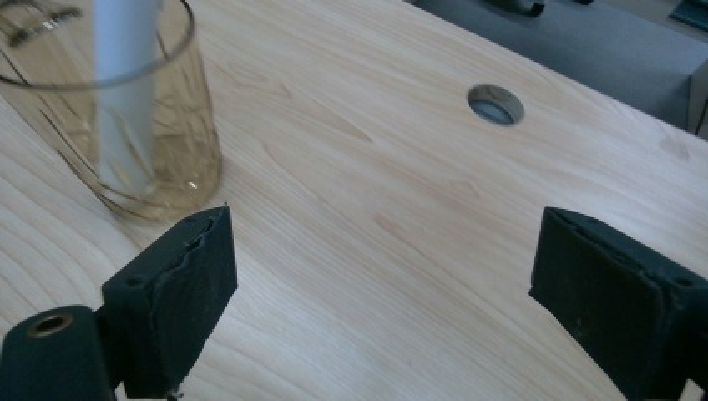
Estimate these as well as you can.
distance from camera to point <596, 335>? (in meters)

The depth is 0.072 meters.

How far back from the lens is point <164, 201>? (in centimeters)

Looks like 19.2 centimeters.

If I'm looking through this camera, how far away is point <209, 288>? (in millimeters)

Approximately 79 millimeters.

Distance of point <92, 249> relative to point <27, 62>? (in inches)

Around 3.7 inches.

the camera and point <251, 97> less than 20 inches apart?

Yes.

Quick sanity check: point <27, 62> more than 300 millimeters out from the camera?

No.

